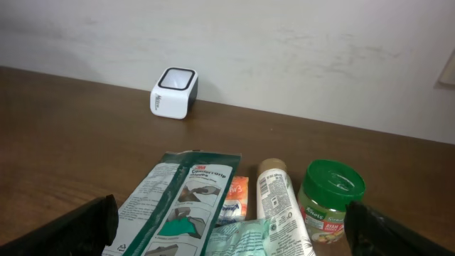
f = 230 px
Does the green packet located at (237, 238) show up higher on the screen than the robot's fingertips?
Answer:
No.
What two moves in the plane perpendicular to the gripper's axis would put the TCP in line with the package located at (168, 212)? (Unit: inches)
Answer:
It's 2.7 in left and 5.3 in down.
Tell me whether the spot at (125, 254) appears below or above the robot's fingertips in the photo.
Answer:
In the photo, the spot at (125, 254) is below the robot's fingertips.
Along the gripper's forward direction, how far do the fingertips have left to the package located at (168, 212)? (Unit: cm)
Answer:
13.3 cm forward.
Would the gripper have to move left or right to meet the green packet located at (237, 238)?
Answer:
My answer: right.
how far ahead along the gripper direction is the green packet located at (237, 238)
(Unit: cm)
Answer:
Roughly 9.5 cm ahead of the tips.
